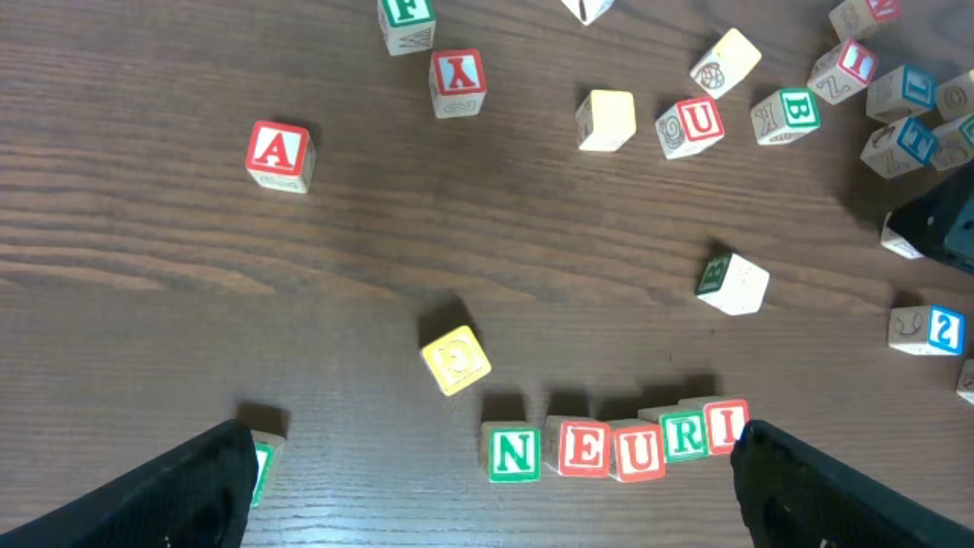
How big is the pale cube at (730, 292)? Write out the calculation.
True span ≈ 3.8 cm
Endpoints: (721, 311), (747, 260)
Apparent span = √((747 - 721)² + (311 - 260)²) = 57 px
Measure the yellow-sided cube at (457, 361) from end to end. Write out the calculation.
True span ≈ 3.1 cm
Endpoints: (443, 336), (470, 384)
Apparent span = √((470 - 443)² + (384 - 336)²) = 55 px
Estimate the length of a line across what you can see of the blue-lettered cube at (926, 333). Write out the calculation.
True span ≈ 3.5 cm
Endpoints: (926, 306), (926, 355)
Apparent span = 355 - 306 = 49 px
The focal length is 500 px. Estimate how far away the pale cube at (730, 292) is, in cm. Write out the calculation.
Distance from the camera = focal length · true span / apparent span = 500 · 3.8 / 57 = 33.3 cm
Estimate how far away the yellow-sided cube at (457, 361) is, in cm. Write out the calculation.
Distance from the camera = focal length · true span / apparent span = 500 · 3.1 / 55 = 28.2 cm
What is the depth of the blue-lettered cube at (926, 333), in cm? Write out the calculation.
Distance from the camera = focal length · true span / apparent span = 500 · 3.5 / 49 = 35.7 cm
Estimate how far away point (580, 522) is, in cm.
30.8
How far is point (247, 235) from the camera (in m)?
0.296
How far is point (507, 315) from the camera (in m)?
0.319
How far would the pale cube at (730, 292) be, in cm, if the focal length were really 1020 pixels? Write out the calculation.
Distance from the camera = focal length · true span / apparent span = 1020 · 3.8 / 57 = 68.0 cm
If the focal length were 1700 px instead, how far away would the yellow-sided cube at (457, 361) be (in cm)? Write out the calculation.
Distance from the camera = focal length · true span / apparent span = 1700 · 3.1 / 55 = 95.8 cm
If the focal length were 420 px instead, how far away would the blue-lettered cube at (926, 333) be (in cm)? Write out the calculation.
Distance from the camera = focal length · true span / apparent span = 420 · 3.5 / 49 = 30.0 cm
